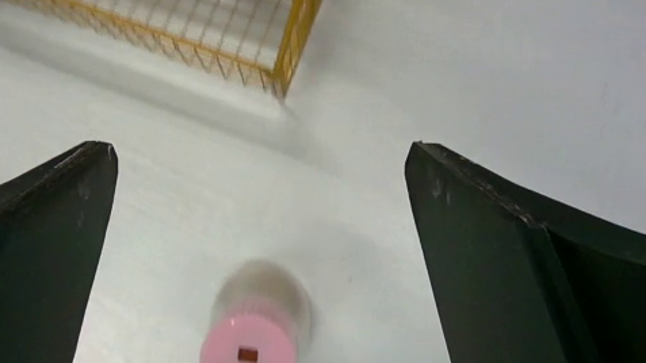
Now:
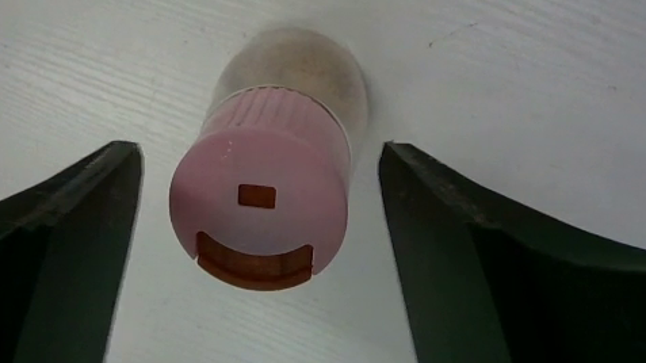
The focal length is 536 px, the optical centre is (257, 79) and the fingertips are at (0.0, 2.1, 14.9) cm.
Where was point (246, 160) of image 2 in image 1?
[243, 333]
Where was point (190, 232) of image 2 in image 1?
out of view
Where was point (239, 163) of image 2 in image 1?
[238, 334]
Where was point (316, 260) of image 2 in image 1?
out of view
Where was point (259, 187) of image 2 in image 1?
[249, 349]
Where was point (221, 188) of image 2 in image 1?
[228, 350]
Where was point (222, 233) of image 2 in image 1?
out of view
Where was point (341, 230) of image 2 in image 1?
out of view
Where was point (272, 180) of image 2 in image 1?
[257, 345]
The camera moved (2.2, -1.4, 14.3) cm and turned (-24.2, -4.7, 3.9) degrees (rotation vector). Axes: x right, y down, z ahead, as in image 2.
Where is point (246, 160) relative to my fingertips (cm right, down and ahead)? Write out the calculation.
Same point in image 1: (243, 333)
Lens distortion: small
Without the rotation = (243, 333) rotated by (24.2, 4.7, -3.9) degrees = (295, 89)
Disparity in y = 89 - 160 = -71 px
Pixels from centre = 89 - 79 = 10 px
Depth = (focal length * move down - pixels from centre * move ahead) / disparity = (536 * (-1.4) - 10 * 14.3) / (-71) = (-750.4 - 143) / (-71) = -893.4 / (-71) = 12.6 cm
Right of the camera = (x - centre x) * depth / focal length = (246 - 257) * 12.6 / 536 = -0.3 cm
Down from the camera = (y - centre y) * depth / focal length = (160 - 79) * 12.6 / 536 = 1.9 cm
From the fingertips = (right, down, depth) - fingertips = (-0.3, 1.9, 12.6) - (0.0, 2.1, 14.9) = (-0.3, -0.2, -2.3) cm
Would the fingertips close on that exact spot? no
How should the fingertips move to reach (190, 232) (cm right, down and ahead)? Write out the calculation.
Same point in image 1: out of view, so can't triangulate
Depth by eye ≈ 13.8 cm
Right of the camera = (x - centre x) * depth / focal length = (190 - 257) * 13.8 / 536 = -1.7 cm
Down from the camera = (y - centre y) * depth / focal length = (232 - 79) * 13.8 / 536 = 3.9 cm
From the fingertips = (right, down, depth) - fingertips = (-1.7, 3.9, 13.8) - (0.0, 2.1, 14.9) = (-1.7, 1.8, -1.1) cm
Would the fingertips close on that exact spot? yes
